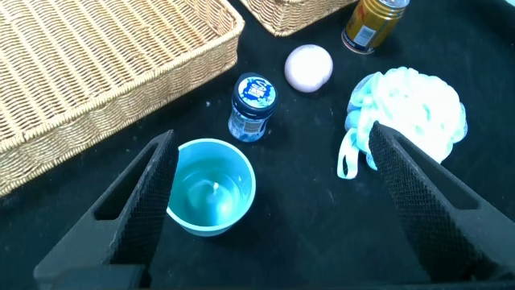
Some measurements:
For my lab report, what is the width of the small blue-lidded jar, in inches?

1.7 inches.

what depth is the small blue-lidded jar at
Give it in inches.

10.8 inches.

